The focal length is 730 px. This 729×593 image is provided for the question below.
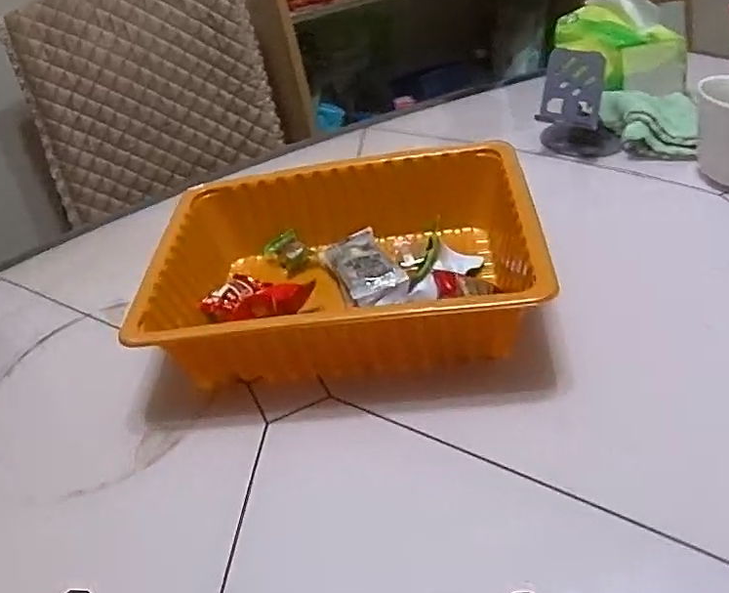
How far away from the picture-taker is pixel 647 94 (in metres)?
0.710

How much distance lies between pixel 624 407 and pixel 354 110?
1.149 meters

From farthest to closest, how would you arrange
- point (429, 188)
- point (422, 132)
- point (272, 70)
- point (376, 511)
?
point (272, 70), point (422, 132), point (429, 188), point (376, 511)

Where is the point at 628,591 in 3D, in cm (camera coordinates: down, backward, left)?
(14.2, -32.7, -13.6)

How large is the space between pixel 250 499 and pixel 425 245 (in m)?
0.255

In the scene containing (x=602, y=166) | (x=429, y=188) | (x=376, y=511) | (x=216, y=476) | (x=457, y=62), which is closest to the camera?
(x=376, y=511)

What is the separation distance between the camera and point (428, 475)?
41.1cm

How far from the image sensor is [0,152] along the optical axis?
1428 mm

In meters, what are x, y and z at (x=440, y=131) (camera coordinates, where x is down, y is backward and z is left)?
(-0.183, -0.789, -0.084)

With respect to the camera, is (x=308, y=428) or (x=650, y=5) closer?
(x=308, y=428)

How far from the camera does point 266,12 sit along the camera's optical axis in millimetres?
1192

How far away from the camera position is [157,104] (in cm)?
127.7

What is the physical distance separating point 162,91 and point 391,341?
38.78 inches

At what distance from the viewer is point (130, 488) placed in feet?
1.436

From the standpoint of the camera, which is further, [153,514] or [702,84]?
[702,84]

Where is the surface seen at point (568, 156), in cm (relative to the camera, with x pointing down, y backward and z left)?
(-14.2, -69.4, -20.1)

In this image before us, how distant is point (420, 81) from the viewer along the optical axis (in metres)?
1.524

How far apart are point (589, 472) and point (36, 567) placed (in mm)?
340

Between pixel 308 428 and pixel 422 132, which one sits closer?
pixel 308 428

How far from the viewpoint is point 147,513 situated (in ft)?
1.375

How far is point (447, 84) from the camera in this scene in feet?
5.041

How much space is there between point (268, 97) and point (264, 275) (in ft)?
2.710

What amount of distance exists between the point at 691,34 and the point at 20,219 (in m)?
1.562
